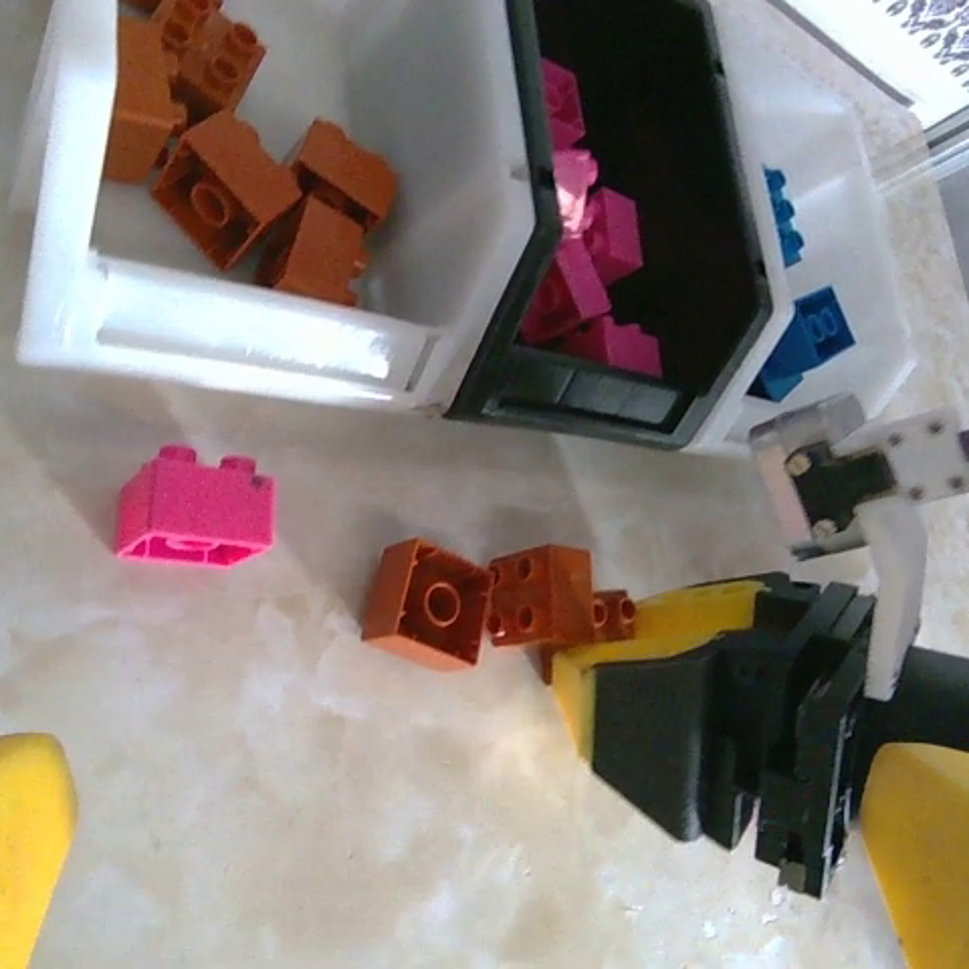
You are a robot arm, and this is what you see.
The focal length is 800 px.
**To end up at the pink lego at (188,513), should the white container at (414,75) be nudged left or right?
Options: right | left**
left

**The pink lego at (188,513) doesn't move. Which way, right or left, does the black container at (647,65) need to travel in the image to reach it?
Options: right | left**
left

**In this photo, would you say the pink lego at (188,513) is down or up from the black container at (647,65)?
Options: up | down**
down

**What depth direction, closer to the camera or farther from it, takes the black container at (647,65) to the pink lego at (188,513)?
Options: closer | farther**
closer

